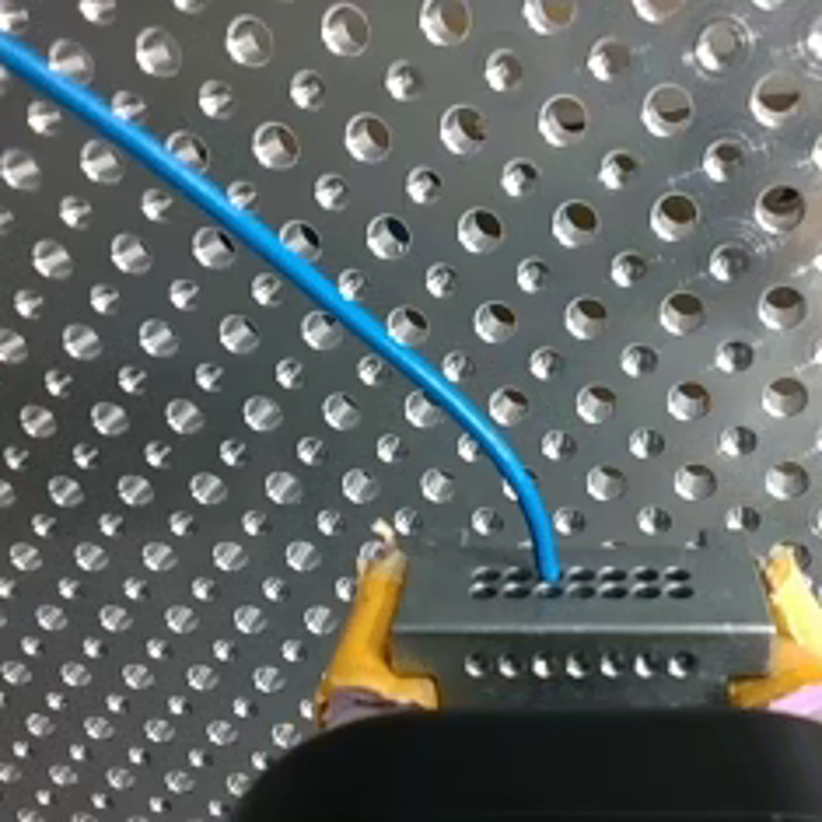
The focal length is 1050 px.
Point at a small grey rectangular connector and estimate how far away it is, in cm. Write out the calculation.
Pixel: (638, 634)
Endpoints: (397, 626), (771, 631)
Apparent span = sqrt((771 - 397)^2 + (631 - 626)^2) = 374 px
Real span: about 4.0 cm
Depth = focal length * real span / apparent span = 1050 * 4.0 / 374 = 11.2 cm
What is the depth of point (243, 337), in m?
0.24
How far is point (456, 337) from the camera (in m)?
0.23
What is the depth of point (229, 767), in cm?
30.9
